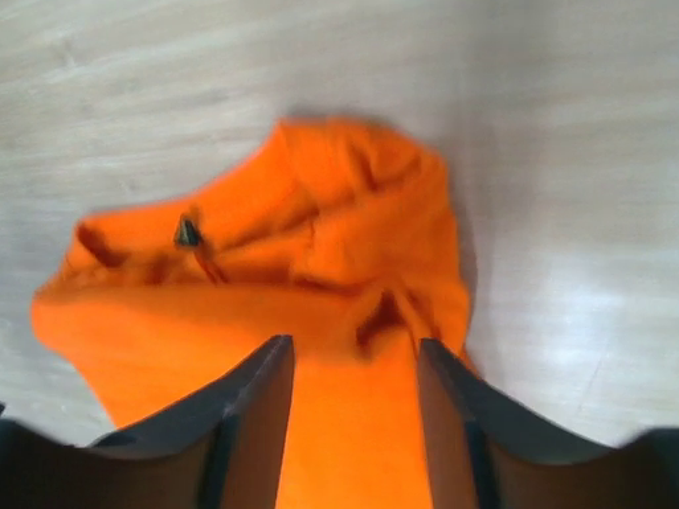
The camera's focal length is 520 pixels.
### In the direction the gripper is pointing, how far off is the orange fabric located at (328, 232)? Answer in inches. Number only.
1.7

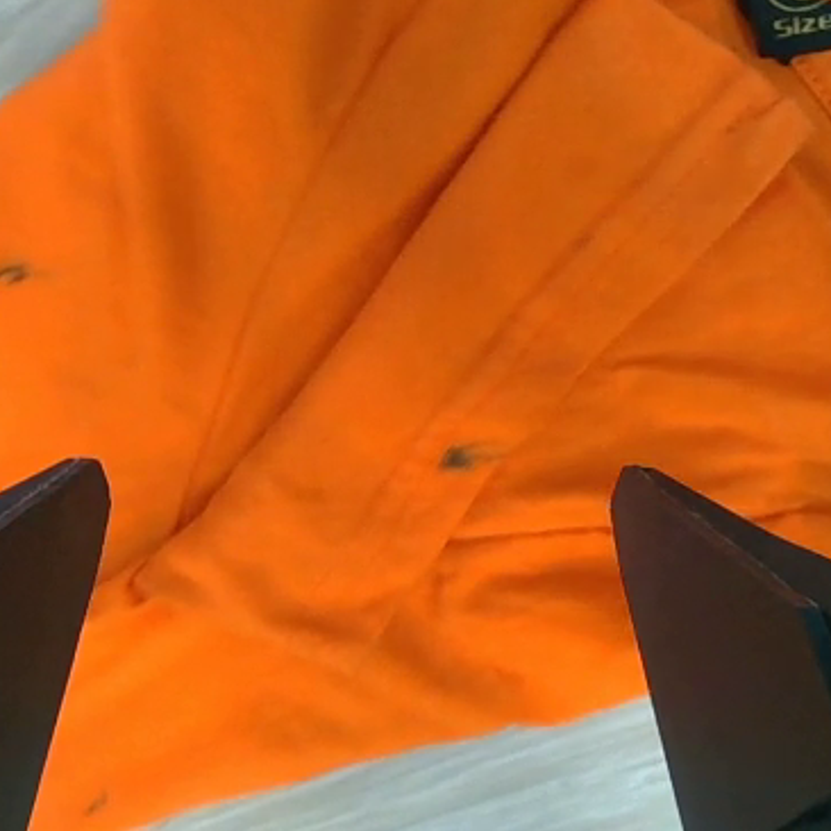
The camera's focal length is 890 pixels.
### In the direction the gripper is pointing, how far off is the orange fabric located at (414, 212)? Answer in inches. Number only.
2.9

